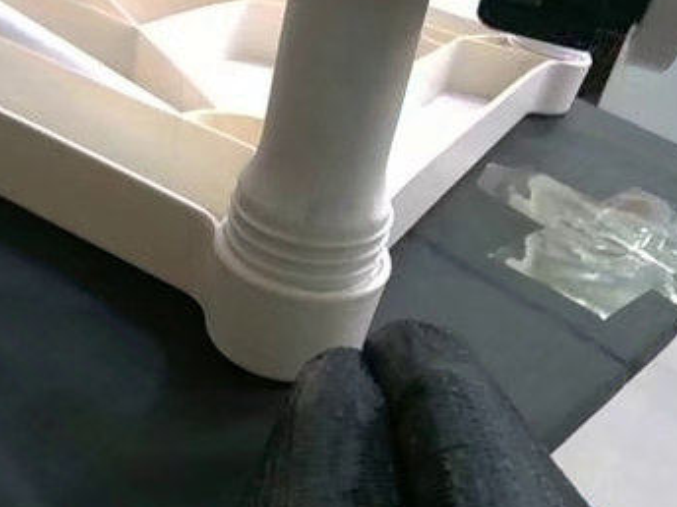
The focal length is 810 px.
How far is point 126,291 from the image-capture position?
0.823ft

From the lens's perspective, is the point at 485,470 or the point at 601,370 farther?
the point at 601,370

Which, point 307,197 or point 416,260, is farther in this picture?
point 416,260

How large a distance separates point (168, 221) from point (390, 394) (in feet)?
0.557

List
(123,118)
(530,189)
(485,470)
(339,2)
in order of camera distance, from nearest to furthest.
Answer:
(485,470)
(339,2)
(123,118)
(530,189)

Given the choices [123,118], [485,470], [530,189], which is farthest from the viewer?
[530,189]

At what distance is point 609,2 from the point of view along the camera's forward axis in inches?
6.00

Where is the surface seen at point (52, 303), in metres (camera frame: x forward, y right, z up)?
(0.240, -0.086, -0.015)

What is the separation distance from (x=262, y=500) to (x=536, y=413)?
208 mm

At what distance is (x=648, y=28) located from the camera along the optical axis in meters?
0.152

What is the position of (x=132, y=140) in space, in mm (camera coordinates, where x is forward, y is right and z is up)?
(279, -72, 39)

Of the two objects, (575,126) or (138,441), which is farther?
(575,126)

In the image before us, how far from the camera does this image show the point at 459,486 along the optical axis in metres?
0.064

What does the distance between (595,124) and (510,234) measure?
189mm

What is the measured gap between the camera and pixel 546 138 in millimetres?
481

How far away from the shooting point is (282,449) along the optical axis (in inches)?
2.90

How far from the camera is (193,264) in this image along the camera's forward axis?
0.241m

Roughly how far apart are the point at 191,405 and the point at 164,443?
0.015 m

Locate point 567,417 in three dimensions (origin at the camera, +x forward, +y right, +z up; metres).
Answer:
(0.262, 0.075, -0.053)

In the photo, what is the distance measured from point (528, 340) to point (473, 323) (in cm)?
2.1

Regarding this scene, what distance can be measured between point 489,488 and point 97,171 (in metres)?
0.200

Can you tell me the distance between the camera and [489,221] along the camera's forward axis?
375 millimetres

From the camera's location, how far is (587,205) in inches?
16.56
